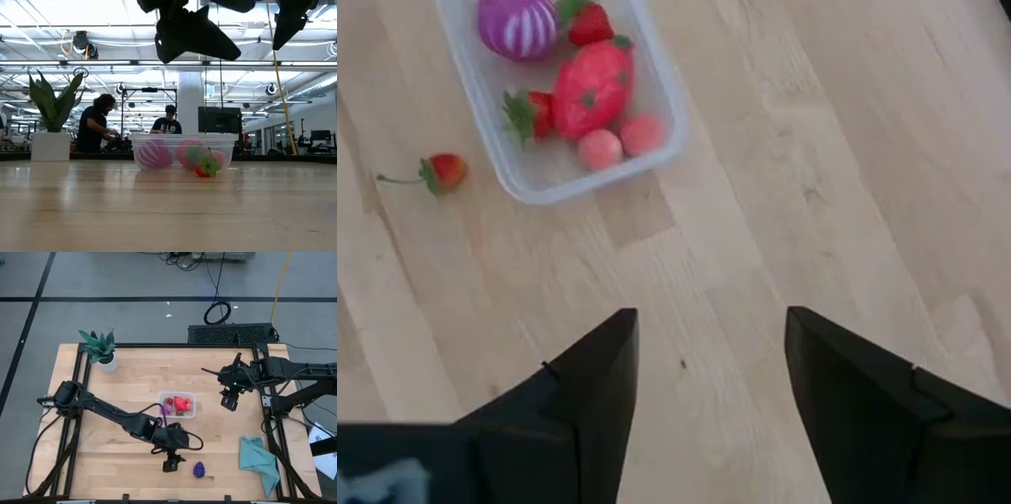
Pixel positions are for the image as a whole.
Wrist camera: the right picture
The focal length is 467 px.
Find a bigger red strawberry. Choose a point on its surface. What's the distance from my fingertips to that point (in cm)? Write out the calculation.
Where the fingertips would meet: pixel (710, 327), depth ~ 10.9 cm
Bigger red strawberry: pixel (592, 84), depth ~ 29.4 cm
Ahead = object depth - fingertip depth = 29.4 - 10.9 = 18.5 cm
Right of the fingertips ~ -5.7 cm
Down from the fingertips ~ -12.2 cm
Distance = sqrt(ahead**2 + right**2 + down**2) = sqrt(18.5**2 + (-5.7)**2 + (-12.2)**2) = 22.9 cm
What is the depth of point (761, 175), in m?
0.339
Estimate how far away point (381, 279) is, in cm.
32.3
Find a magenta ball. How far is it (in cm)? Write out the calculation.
Location: (515, 19)
Edge pixels: (476, 23), (557, 23)
Size in pixels = 557 - 476 = 81 px
Actual size ~ 5.1 cm
Distance = focal length * actual size / size in pixels = 467 * 5.1 / 81 = 29.4 cm
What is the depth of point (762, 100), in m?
0.345
